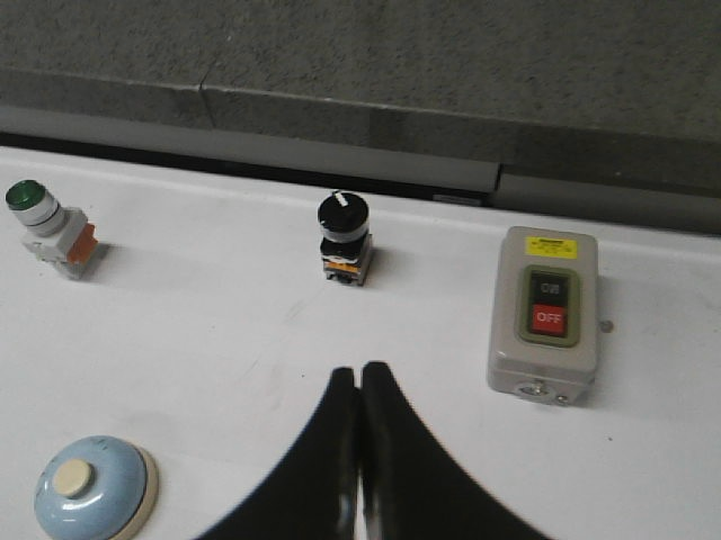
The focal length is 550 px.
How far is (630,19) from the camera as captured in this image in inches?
16.80

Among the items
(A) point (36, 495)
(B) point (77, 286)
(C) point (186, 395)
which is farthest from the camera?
(B) point (77, 286)

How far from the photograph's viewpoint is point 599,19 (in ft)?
1.407

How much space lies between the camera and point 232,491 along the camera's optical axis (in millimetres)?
330

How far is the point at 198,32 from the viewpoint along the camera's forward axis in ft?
1.467

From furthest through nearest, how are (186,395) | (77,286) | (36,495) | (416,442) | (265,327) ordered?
(77,286) > (265,327) > (186,395) > (36,495) > (416,442)

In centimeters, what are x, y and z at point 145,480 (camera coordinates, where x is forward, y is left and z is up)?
(32.3, 12.2, -13.0)

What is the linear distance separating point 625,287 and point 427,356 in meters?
0.152

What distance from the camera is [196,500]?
1.076 feet

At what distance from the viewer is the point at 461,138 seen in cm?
38.7

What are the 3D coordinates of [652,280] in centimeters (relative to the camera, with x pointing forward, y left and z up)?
(39.8, -21.1, -1.7)

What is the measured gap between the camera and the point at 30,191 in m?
0.375

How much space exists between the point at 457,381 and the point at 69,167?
0.388m

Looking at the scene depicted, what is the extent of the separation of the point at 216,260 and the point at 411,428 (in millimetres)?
365

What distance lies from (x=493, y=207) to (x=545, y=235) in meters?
0.100

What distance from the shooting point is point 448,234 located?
433 millimetres

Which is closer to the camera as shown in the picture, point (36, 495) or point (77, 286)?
point (36, 495)

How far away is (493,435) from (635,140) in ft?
0.678

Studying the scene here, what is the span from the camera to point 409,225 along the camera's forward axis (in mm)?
440

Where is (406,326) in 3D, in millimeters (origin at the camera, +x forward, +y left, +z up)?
(387, -34, -49)

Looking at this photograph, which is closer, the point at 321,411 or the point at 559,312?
the point at 321,411

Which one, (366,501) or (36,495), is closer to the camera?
(366,501)

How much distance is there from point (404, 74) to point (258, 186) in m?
0.157
